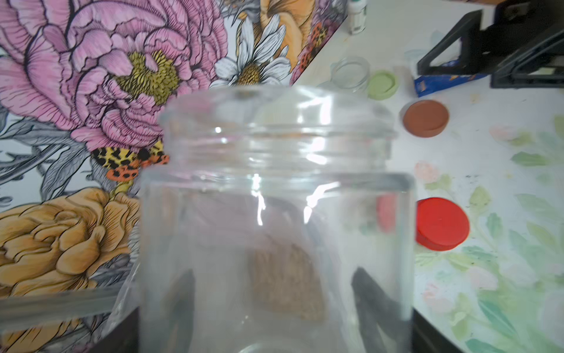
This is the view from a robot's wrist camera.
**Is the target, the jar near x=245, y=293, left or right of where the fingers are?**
left

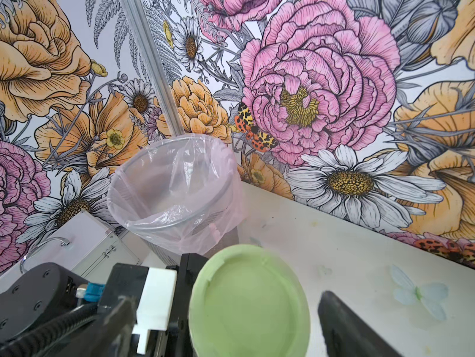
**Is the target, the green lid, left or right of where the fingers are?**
right

